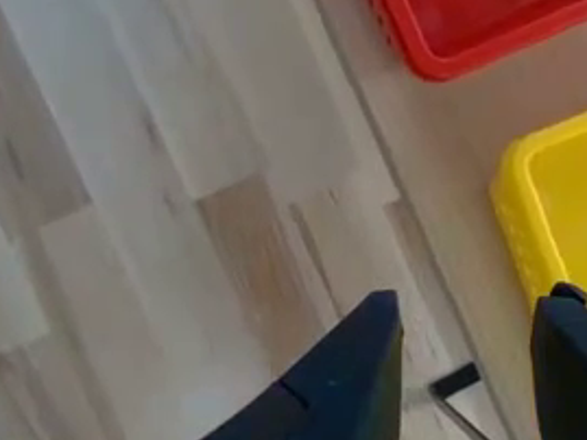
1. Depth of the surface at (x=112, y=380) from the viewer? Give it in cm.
Its depth is about 37.3 centimeters.
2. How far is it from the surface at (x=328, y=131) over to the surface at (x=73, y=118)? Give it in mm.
Straight line: 130 millimeters.
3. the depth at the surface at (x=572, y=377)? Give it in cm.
About 8.2 centimeters from the camera.
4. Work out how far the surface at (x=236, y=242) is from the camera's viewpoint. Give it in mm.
Close to 381 millimeters.
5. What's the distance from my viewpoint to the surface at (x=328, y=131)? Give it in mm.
387 millimeters, roughly.
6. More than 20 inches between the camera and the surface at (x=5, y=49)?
nope
